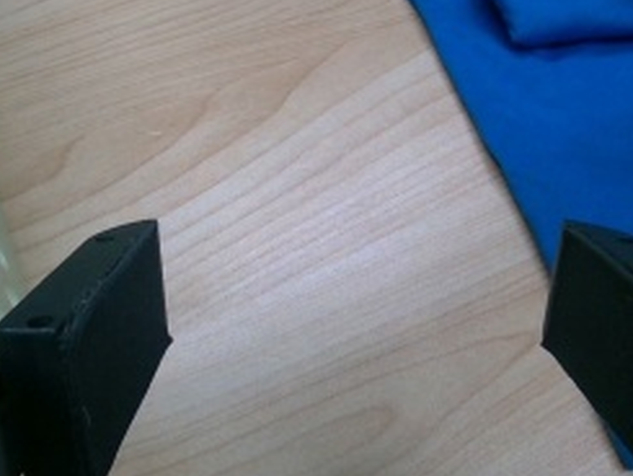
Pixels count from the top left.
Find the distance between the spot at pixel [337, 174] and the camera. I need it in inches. 7.6 in
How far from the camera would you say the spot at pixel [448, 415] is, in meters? 0.149 m
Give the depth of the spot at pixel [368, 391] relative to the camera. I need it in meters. 0.152 m
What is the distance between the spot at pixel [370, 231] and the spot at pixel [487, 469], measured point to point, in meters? 0.077 m
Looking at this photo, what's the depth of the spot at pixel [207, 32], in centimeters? 22.9 cm
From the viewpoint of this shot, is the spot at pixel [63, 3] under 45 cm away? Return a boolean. True
